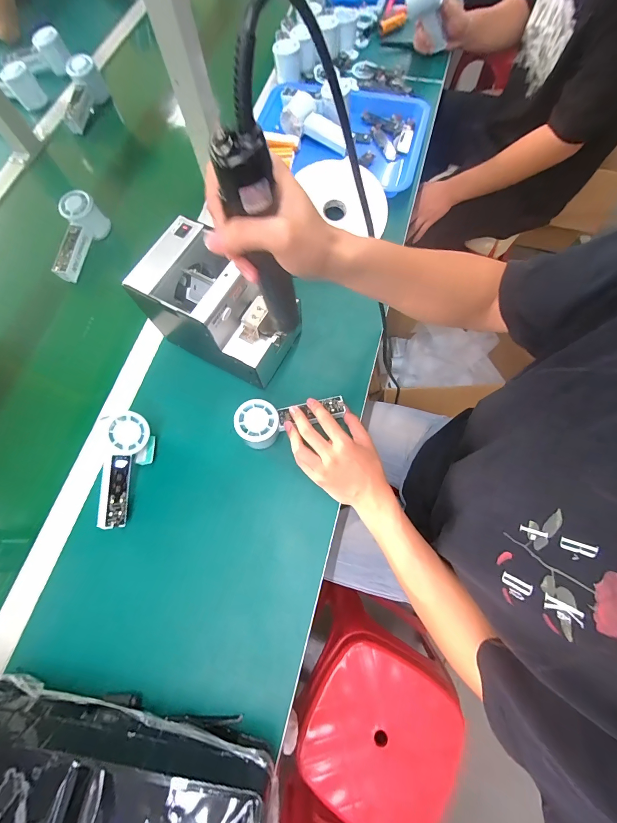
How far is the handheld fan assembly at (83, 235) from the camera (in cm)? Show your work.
Edges: (75, 189), (75, 283)
Actual span ≈ 17.1 cm
Span in the image = 283 - 189 = 94 px
Focal length ≈ 320 px
Depth = focal length * actual span / span in the image = 320 * 17.1 / 94 = 58.2 cm
